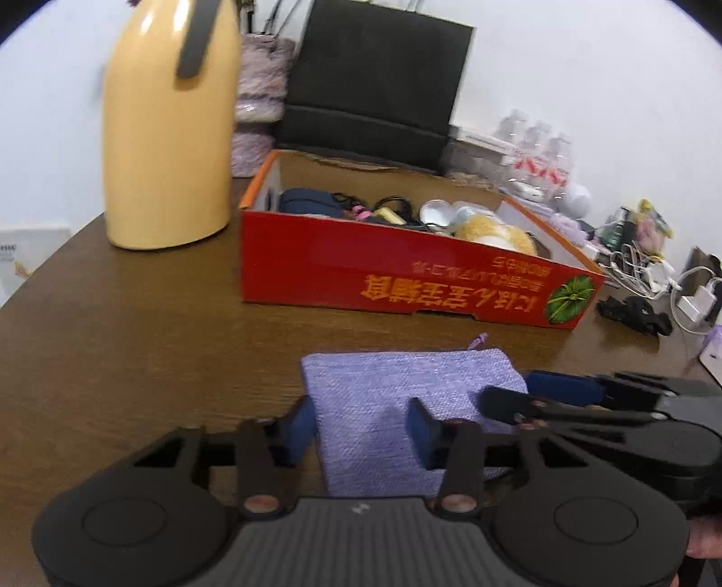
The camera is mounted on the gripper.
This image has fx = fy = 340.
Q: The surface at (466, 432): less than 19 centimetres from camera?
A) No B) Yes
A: B
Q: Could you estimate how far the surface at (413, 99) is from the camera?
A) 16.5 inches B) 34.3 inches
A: A
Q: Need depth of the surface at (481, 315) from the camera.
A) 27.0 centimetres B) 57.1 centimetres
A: A
